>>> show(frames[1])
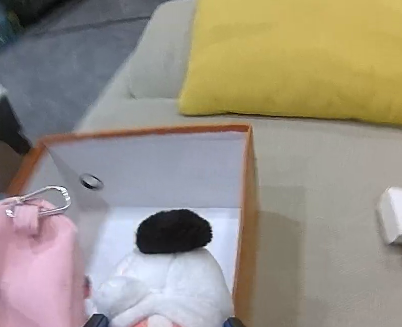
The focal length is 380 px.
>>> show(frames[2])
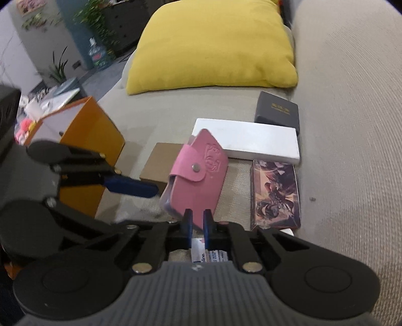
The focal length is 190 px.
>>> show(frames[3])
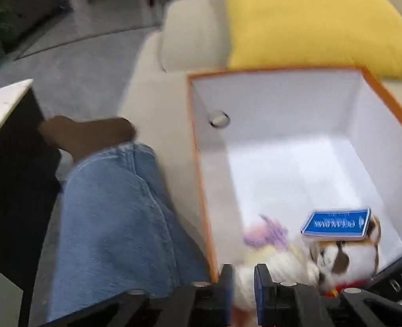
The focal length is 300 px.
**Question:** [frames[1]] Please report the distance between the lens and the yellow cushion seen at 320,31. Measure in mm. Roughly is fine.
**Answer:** Roughly 495 mm

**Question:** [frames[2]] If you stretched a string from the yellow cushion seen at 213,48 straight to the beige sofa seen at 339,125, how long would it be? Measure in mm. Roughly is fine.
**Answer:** Roughly 308 mm

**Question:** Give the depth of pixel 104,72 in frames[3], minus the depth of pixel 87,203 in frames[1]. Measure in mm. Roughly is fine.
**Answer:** 1133 mm

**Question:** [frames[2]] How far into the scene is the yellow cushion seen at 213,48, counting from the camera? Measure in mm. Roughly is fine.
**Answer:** Roughly 331 mm

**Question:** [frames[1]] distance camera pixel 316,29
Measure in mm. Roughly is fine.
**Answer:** Roughly 498 mm

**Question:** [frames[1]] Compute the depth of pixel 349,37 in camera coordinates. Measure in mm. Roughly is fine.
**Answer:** Roughly 482 mm

